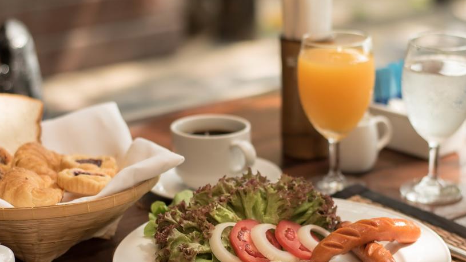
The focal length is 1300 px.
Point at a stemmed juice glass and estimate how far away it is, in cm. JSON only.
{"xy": [439, 103], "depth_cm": 122.4}
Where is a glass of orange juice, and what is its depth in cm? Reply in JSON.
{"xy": [335, 90], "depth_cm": 125.2}
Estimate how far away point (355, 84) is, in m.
1.261
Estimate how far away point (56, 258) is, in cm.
110.1
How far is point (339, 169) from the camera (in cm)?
133.1
